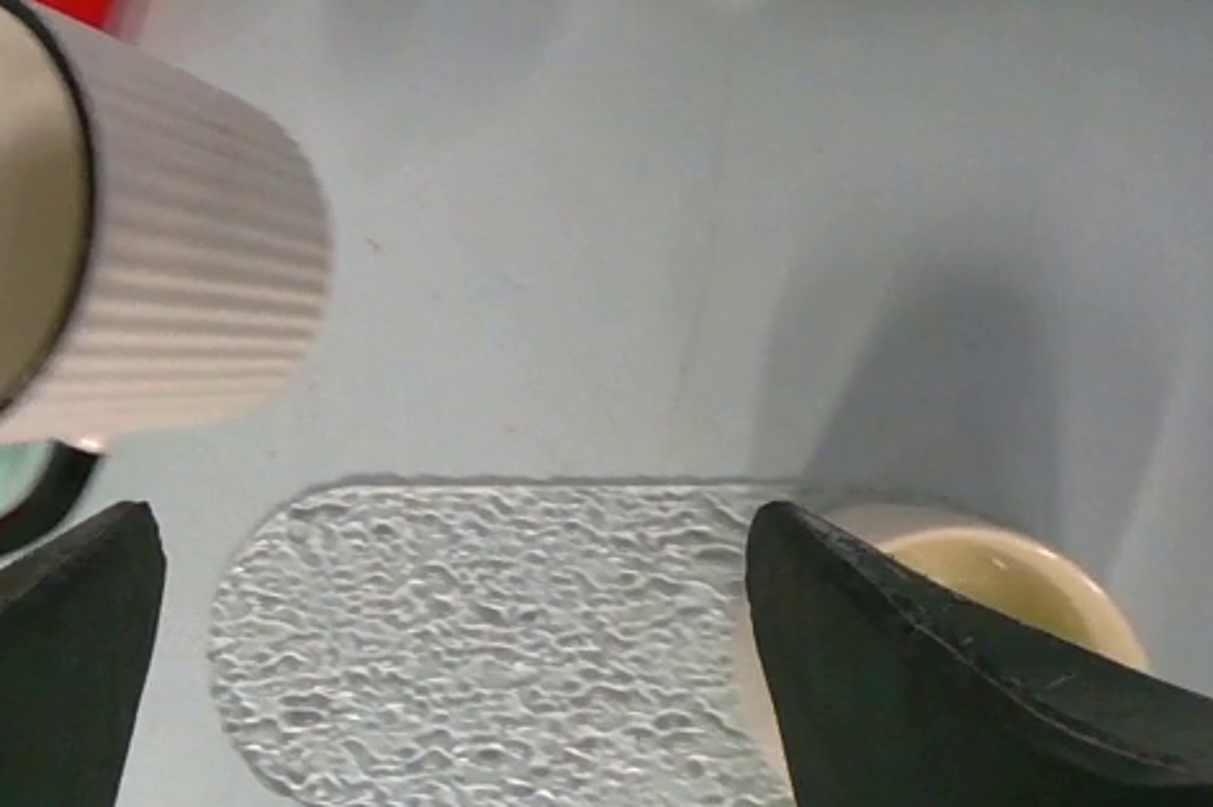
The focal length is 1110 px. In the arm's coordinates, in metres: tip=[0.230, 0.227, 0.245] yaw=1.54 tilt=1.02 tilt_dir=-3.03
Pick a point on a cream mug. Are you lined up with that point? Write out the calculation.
Cream mug: at (70, 299)
Going straight down, the gripper lands at: (608, 531)
Error right in the picture ≈ -0.070 m
Error up in the picture ≈ 0.039 m
Picture right, in the arm's axes = (cos(yaw), sin(yaw)) = (cos(1.54), sin(1.54)) = (0.031, 1.000)
Picture up, in the arm's axes = (-sin(yaw), cos(yaw)) = (-1.000, 0.031)
Move = error right × picture right + error up × picture up = -0.070 × (0.031, 1.000) + 0.039 × (-1.000, 0.031) = (-0.041, -0.069) m
New position = tip + move = (0.230, 0.227) + (-0.041, -0.069) = (0.189, 0.158) m
Length of the move = √((-0.041)² + (-0.069)²) = 0.080 m
Lined up (within 0.02 m)? 0.080 ≥ 0.02, so no
